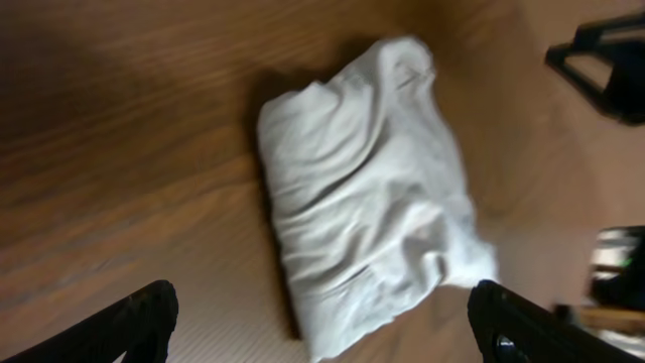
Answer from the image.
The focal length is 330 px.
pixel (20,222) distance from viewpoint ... 16.6 cm
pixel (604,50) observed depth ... 23.3 cm
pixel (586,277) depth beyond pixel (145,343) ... 48.1 cm
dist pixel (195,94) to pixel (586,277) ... 67.9 cm
